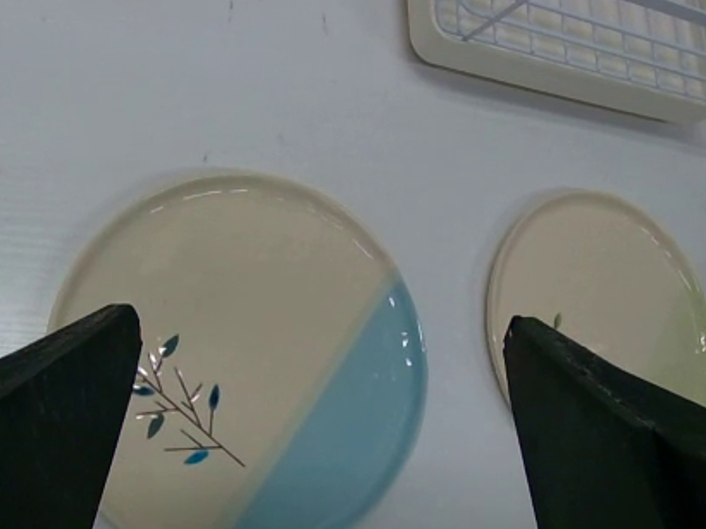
The actual distance between the surface at (45,364) and the surface at (179,314) is close to 10 inches.
The actual distance between the surface at (448,50) and the surface at (667,305) is close to 10 inches.
The actual distance between the surface at (191,195) and the surface at (534,195) is close to 10 inches.
Along the camera's viewing axis, the surface at (667,305) is 20 inches out.
The distance between the lens and the surface at (191,195) is 15 inches.
Of the surface at (615,138) and the surface at (45,364), the one in front from the camera's view is the surface at (45,364).
